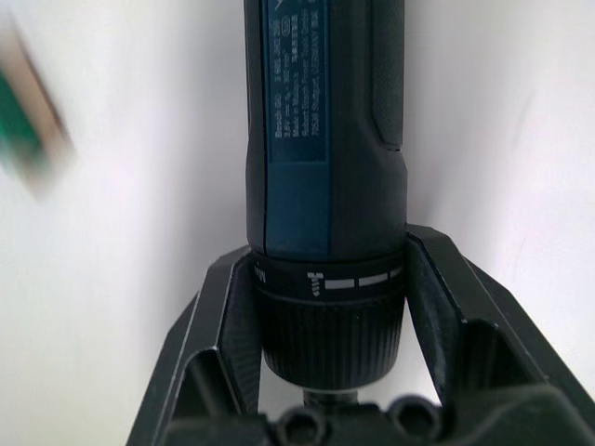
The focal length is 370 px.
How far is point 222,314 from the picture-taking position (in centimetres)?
6.6

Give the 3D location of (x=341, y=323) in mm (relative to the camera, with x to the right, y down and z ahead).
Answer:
(9, 22, 77)

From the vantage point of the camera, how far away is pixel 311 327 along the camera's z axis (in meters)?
0.078

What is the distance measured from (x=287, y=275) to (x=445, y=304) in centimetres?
3.1

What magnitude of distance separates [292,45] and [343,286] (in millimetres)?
49

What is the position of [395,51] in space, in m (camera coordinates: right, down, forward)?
(0.020, -0.035, 0.074)

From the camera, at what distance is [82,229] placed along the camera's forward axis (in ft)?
0.501

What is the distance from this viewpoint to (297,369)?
0.082m

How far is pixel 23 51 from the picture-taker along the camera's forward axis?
0.145 metres

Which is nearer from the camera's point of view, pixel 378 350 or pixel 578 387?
pixel 578 387

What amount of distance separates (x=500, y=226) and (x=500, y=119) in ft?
0.115

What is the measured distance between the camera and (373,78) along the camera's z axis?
0.070 metres

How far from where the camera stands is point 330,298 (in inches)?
2.96

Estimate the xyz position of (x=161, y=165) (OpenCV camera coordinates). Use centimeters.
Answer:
(-5.5, -2.2, 14.2)

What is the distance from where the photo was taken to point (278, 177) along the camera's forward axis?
74 millimetres

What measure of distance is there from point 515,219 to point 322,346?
8.2 cm

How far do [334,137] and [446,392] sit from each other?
2.11 inches

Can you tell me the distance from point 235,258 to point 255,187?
0.057ft

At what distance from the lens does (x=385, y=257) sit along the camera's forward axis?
0.076 meters
